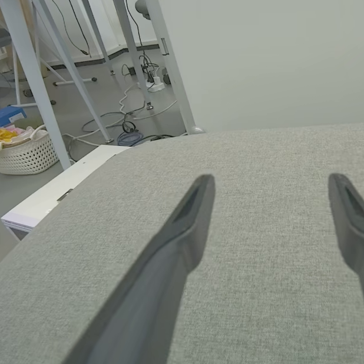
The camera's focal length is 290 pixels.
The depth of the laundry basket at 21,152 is 125.9 centimetres.
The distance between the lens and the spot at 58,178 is 87.3 centimetres.
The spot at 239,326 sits 18.3 centimetres from the camera.
